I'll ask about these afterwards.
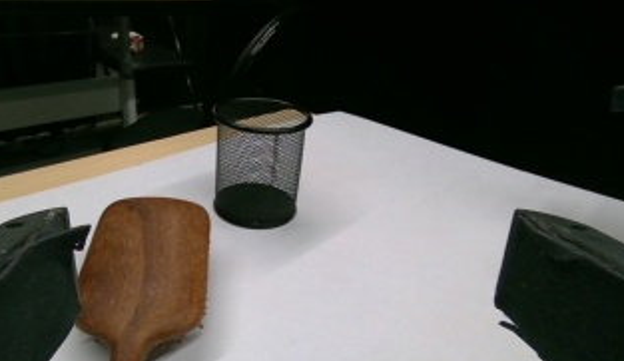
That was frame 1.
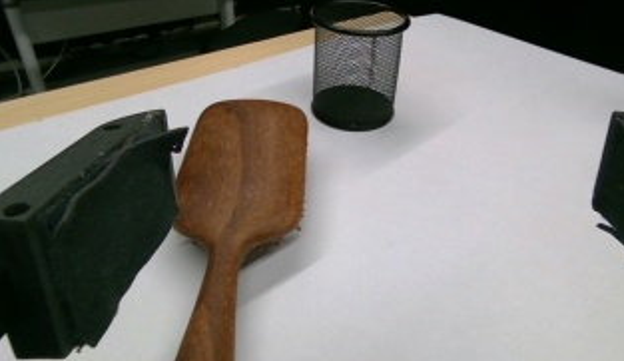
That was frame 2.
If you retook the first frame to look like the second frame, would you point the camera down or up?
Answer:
down
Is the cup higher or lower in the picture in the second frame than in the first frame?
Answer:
higher
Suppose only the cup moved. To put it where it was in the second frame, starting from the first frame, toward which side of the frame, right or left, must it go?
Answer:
right
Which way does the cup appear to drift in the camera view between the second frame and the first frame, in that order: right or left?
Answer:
left
